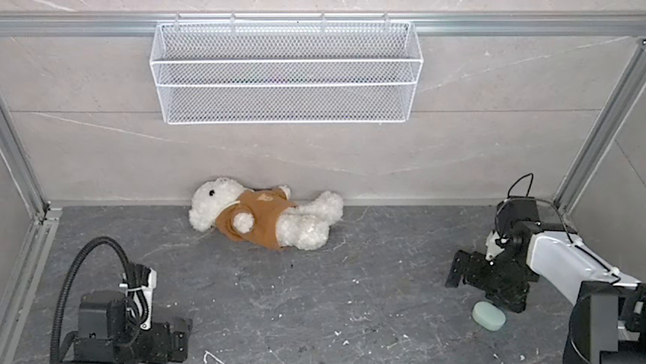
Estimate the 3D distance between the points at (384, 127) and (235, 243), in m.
0.39
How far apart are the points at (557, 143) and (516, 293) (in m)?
0.40
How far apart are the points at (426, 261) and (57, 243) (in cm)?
77.9
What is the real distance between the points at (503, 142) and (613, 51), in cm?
24.7
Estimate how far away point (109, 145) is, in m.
1.15
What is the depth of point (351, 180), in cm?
122.0
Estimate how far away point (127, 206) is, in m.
1.23
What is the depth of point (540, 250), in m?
0.76
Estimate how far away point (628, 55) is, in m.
1.00
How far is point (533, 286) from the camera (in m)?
1.10
